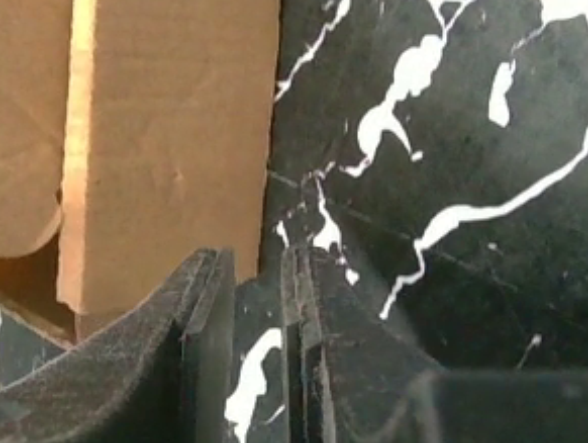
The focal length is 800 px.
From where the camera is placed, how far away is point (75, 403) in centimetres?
8.0

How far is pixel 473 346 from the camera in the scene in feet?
0.512

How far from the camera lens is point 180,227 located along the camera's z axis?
0.169 metres

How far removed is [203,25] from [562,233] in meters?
0.082

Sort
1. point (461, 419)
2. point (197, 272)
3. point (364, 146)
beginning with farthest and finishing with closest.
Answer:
point (364, 146) > point (197, 272) > point (461, 419)

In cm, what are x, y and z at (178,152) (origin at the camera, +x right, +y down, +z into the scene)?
(-2.4, -1.4, 16.5)

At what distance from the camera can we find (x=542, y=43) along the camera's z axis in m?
0.140

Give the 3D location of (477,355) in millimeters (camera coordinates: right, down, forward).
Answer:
(36, 26, 156)

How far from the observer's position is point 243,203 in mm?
183

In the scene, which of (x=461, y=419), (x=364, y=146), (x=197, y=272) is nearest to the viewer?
(x=461, y=419)

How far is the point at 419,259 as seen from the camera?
16.2 cm

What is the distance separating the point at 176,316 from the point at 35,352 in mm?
166

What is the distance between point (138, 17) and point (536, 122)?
3.02 inches

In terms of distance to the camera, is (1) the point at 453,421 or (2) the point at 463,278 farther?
(2) the point at 463,278

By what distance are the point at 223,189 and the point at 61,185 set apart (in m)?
0.038

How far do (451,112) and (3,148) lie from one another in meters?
0.084

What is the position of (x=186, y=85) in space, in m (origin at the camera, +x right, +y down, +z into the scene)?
(-0.022, -0.028, 0.163)

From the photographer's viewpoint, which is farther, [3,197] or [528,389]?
[3,197]

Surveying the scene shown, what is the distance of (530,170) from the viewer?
0.473 ft

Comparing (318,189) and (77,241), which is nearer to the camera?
(77,241)

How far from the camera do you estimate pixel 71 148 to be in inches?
5.88

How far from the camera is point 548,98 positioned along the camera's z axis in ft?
0.462
